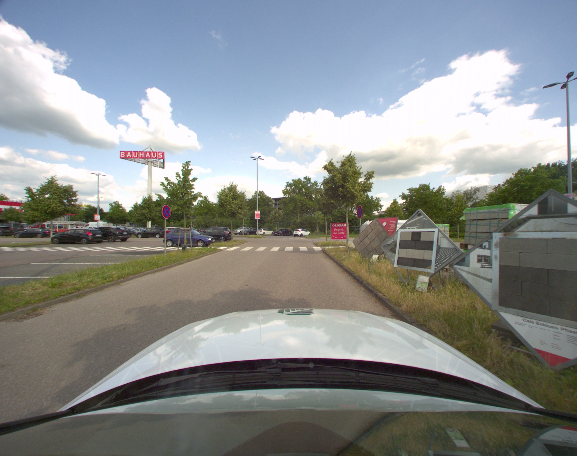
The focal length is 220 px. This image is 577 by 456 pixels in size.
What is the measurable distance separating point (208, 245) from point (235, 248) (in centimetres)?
279

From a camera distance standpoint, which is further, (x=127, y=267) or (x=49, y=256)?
(x=49, y=256)

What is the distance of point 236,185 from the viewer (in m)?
20.1

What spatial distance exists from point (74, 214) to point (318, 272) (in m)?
27.1

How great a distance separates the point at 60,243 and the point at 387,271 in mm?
28534

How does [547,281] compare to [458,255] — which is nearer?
[547,281]

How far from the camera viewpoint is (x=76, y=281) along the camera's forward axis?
18.0 feet

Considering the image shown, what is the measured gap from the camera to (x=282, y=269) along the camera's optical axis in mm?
7776

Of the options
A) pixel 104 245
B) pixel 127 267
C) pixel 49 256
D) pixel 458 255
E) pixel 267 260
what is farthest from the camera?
pixel 104 245

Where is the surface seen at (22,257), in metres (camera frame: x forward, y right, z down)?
(10.91, -13.66, 1.55)

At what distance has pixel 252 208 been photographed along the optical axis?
67.2m

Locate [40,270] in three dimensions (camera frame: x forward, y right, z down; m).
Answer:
(7.59, -8.87, 1.53)

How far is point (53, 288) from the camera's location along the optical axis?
15.6 feet

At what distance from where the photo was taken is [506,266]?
8.32ft

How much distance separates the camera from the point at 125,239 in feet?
76.4

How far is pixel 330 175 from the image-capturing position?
35.6 ft

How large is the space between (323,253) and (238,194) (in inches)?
470

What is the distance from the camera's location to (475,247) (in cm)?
284

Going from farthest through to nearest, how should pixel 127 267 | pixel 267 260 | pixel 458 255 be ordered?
1. pixel 267 260
2. pixel 127 267
3. pixel 458 255

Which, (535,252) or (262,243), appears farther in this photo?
(262,243)

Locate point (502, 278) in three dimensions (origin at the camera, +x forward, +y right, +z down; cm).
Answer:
(253, 246, 60)

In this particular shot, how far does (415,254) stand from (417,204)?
46167mm

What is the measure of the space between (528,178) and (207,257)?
47466 millimetres
